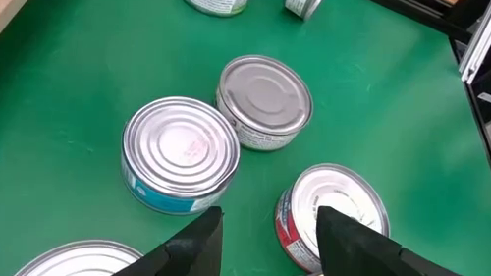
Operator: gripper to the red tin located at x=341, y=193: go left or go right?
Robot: right
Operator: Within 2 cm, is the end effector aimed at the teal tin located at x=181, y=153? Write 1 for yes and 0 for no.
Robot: 0
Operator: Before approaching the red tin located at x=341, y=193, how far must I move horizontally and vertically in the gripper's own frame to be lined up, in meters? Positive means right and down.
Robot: (0.065, 0.049)
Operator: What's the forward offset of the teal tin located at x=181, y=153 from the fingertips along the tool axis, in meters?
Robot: 0.111
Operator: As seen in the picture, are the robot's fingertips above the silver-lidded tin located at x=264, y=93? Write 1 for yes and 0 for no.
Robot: 0
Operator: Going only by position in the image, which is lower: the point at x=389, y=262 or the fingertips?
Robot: the point at x=389, y=262
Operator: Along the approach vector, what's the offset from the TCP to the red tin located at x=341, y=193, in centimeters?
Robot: 12.8
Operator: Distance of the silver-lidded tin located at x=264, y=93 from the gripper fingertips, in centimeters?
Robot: 18.4
